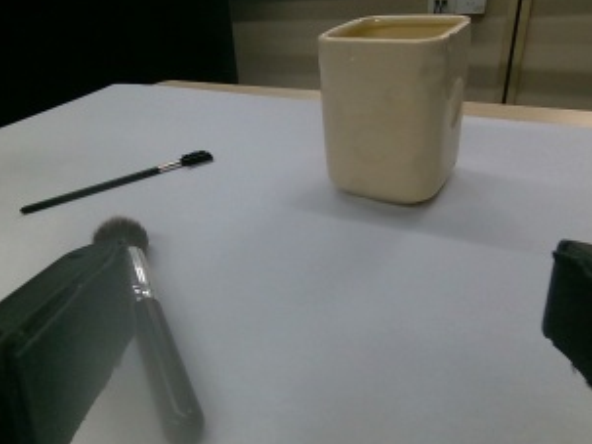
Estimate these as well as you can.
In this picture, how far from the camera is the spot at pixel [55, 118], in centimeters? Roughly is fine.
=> 57 cm.
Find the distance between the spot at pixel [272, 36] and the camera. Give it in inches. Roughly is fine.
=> 66 in.
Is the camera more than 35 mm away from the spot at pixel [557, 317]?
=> Yes.
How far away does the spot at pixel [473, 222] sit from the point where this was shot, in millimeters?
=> 270 mm.
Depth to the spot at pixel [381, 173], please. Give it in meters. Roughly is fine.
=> 0.28 m.
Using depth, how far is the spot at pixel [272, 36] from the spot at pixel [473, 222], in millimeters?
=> 1608 mm.
